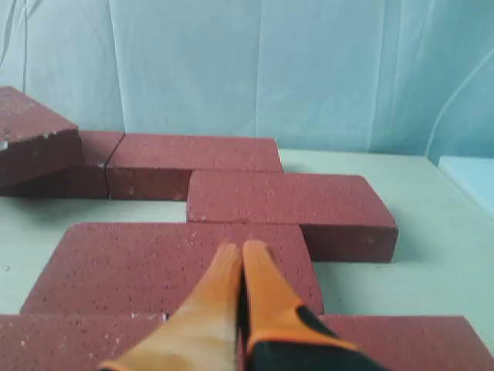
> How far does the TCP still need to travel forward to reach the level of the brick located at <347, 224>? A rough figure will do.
Approx. 27 centimeters.
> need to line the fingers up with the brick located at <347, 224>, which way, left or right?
From what I can see, right.
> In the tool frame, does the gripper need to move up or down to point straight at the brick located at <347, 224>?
The gripper should go down.
